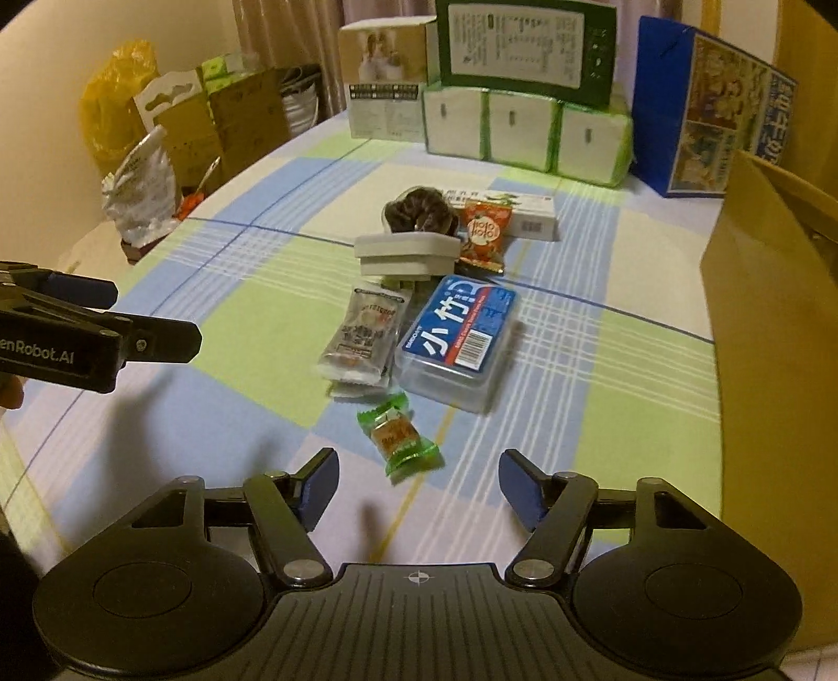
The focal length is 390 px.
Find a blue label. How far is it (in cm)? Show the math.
Position in the image: (461, 322)
Opposite edges: (424, 308), (499, 335)
Size in pixels = sqrt((499 - 424)**2 + (335 - 308)**2) = 80 px
Actual size ~ 4.8 cm
Depth = focal length * actual size / size in pixels = 390 * 4.8 / 80 = 23.4 cm
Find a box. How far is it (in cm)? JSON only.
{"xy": [687, 147], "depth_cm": 32.6}
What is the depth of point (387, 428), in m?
0.205
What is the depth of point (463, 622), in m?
0.047
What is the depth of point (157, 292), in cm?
32.8
